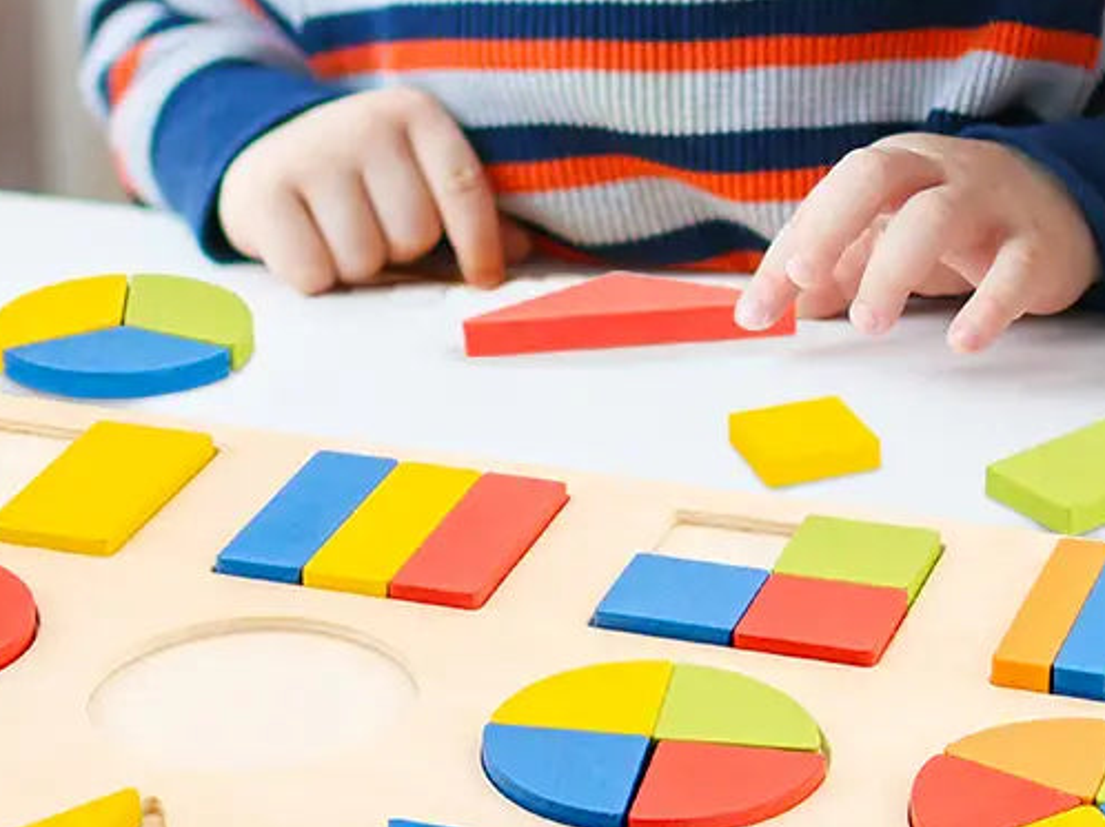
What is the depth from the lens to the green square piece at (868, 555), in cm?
56.2
